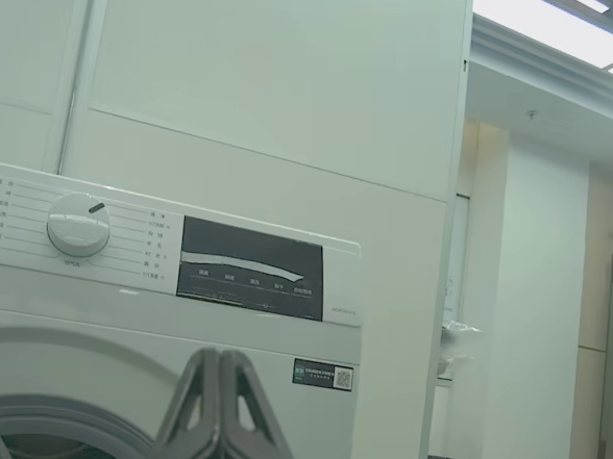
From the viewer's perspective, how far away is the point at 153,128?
2.945ft

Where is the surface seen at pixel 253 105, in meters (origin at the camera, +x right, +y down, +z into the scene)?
(-0.101, -0.226, 0.989)

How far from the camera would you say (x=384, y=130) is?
1.107m

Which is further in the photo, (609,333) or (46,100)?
(609,333)

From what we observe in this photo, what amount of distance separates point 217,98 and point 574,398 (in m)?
3.708

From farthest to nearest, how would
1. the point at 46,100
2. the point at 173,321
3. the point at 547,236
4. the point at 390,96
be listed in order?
the point at 547,236 > the point at 390,96 > the point at 46,100 > the point at 173,321

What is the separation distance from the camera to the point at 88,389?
0.408m

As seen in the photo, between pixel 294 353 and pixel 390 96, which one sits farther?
pixel 390 96

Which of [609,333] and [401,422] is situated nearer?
[401,422]

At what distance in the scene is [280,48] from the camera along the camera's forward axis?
102.8 centimetres

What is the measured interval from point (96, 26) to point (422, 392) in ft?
3.426

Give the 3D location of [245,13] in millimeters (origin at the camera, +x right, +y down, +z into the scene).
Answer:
(-117, -397, 1006)

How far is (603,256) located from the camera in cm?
408.8

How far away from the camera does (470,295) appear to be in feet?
12.549

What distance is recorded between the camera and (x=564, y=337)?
3811mm

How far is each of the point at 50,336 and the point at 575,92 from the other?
3.871 meters

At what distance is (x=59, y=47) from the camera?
0.838 m

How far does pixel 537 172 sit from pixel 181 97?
140.60 inches

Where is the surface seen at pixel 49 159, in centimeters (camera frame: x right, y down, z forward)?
(-42.3, -12.0, 81.1)

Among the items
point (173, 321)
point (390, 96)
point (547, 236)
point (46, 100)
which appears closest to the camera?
point (173, 321)

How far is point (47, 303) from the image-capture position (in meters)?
0.401

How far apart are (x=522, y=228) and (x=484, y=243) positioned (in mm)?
258

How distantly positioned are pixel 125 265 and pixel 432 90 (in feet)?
2.927
